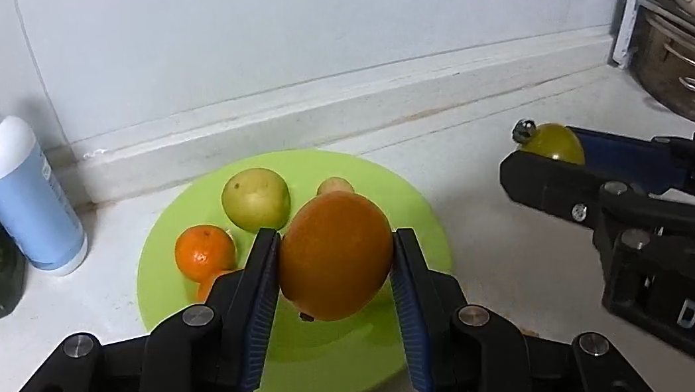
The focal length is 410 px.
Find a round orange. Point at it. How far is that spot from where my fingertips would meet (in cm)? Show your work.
Where the fingertips would meet: pixel (333, 242), depth ≈ 13.1 cm
Round orange: pixel (337, 256), depth ≈ 10.1 cm
Forward = object depth − fingertip depth = 10.1 − 13.1 = -3.0 cm
Right of the fingertips ≈ 0.1 cm
Down from the fingertips ≈ -0.4 cm
Distance = √(forward² + right² + down²) = √((-3.0)² + 0.1² + (-0.4)²) = 3.0 cm
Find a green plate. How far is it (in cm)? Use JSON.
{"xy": [426, 216], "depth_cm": 29.6}
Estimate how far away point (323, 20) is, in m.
0.347
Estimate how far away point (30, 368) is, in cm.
19.9
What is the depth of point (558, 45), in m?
0.477
